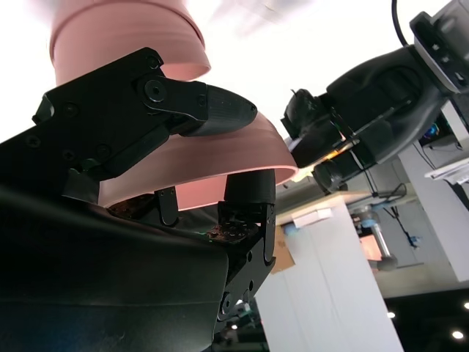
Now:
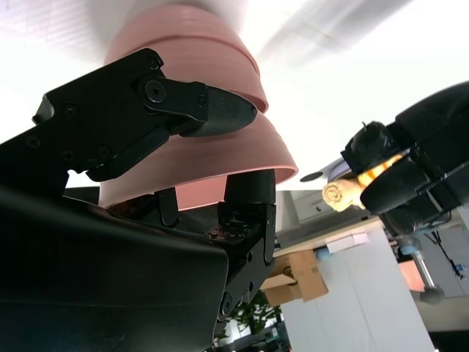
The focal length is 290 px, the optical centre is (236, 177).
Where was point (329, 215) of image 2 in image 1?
[295, 192]
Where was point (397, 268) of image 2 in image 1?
[358, 241]
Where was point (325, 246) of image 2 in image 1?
[291, 222]
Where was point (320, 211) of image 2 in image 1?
[287, 188]
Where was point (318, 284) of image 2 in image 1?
[285, 257]
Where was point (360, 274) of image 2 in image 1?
[324, 247]
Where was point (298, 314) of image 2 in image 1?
[267, 286]
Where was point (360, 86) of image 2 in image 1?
[307, 60]
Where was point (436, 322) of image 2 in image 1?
[392, 289]
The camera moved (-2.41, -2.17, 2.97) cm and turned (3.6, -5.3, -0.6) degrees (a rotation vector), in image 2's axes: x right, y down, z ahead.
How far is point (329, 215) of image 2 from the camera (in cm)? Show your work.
In image 1: (295, 192)
Lens distortion: small
With the camera's turn undone = (295, 192) rotated by (-3.6, 5.3, 0.6) degrees = (324, 212)
Disparity in x = 324 − 329 = -5 px, too small to triangulate
Estimated depth ≈ 180.5 cm
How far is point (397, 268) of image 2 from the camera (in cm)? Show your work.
In image 1: (358, 241)
Lens distortion: small
With the camera's turn undone = (358, 241) rotated by (-3.6, 5.3, 0.6) degrees = (393, 265)
Disparity in x = 393 − 397 = -4 px, too small to triangulate
Estimated depth ≈ 178.8 cm
